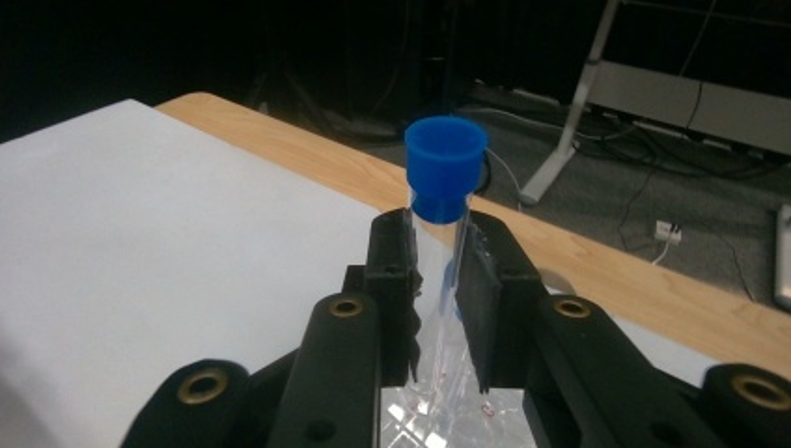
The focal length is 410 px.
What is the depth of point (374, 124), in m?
1.58
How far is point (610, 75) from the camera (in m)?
1.38
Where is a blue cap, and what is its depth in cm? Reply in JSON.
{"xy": [446, 168], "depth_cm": 6.5}
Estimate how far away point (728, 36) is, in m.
1.38
